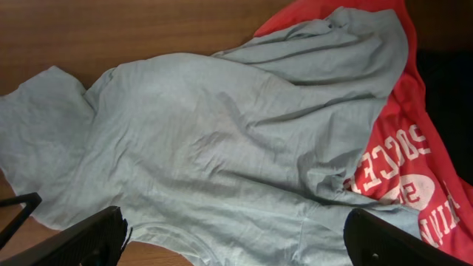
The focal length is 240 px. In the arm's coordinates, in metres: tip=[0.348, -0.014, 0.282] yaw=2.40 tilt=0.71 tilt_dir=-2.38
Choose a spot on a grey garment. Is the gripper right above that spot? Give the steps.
Grey garment: at (211, 142)
Going straight down, the gripper lands at: (225, 207)
Error right in the picture ≈ -0.026 m
Error up in the picture ≈ 0.102 m
Picture right, in the arm's axes = (cos(yaw), sin(yaw)) = (cos(2.40), sin(2.40)) = (-0.737, 0.675)
Picture up, in the arm's axes = (-sin(yaw), cos(yaw)) = (-0.675, -0.737)
Move = error right · picture right + error up · picture up = -0.026 · (-0.737, 0.675) + 0.102 · (-0.675, -0.737) = (-0.050, -0.093) m
Goal = tip + move = (0.348, -0.014) + (-0.050, -0.093) = (0.298, -0.107) m
Length of the move = √((-0.050)² + (-0.093)²) = 0.106 m
Lined up (within 0.02 m)? 0.106 ≥ 0.02, so no
